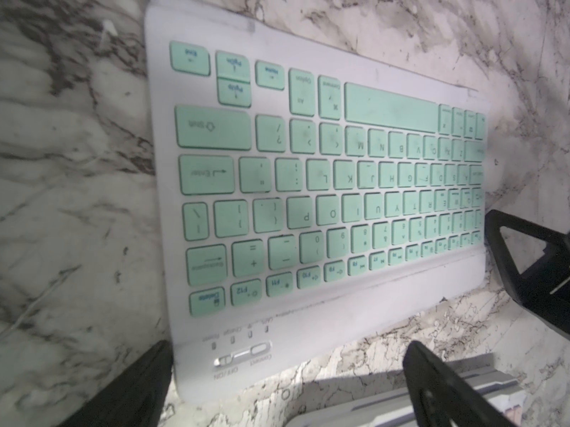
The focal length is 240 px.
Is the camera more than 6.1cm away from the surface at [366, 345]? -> Yes
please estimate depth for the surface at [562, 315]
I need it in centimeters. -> 16cm
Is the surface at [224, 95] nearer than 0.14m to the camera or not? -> Yes
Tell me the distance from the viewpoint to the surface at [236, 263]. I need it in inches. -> 4in
